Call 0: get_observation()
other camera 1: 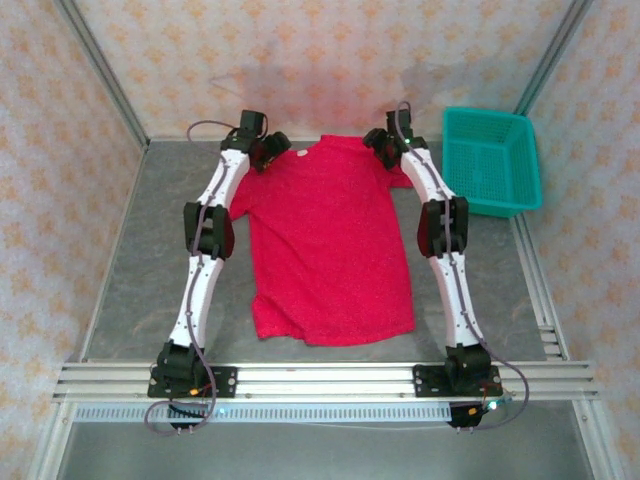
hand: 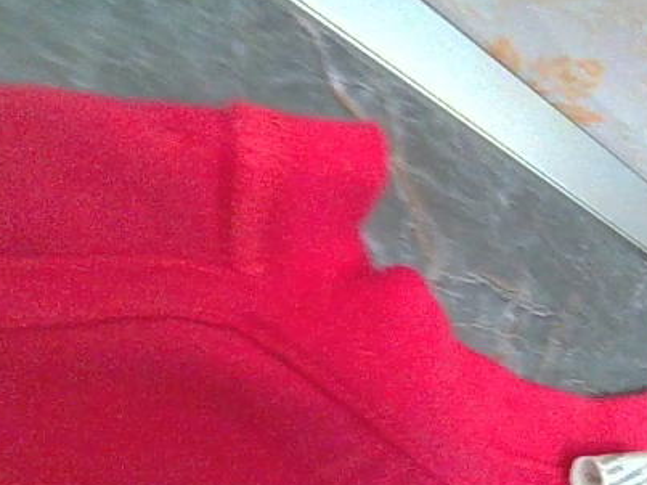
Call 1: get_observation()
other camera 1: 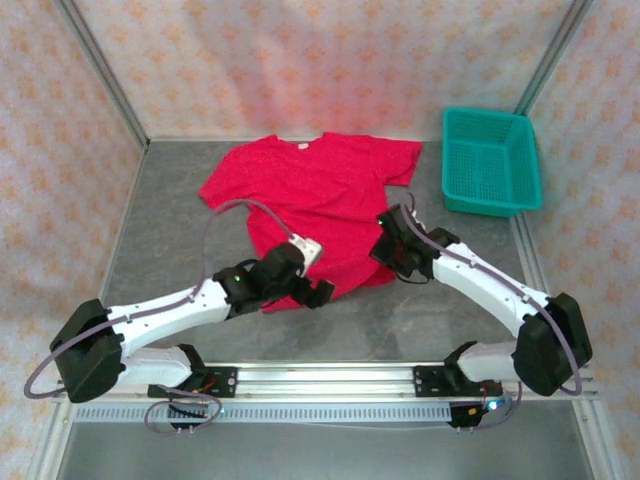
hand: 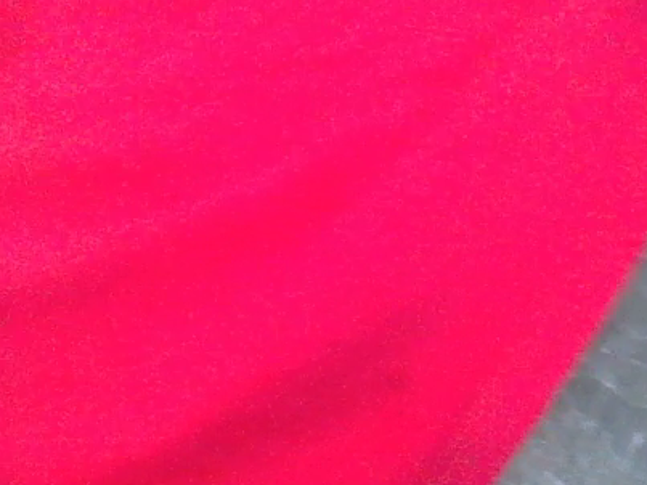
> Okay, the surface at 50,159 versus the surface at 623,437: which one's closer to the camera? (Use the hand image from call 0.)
the surface at 50,159
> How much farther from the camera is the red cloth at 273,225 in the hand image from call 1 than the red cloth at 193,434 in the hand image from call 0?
119mm
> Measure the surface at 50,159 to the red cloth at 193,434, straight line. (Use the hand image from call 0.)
46mm
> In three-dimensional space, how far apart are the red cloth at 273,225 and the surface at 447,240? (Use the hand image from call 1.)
60mm
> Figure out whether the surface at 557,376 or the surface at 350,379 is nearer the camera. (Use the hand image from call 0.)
the surface at 350,379
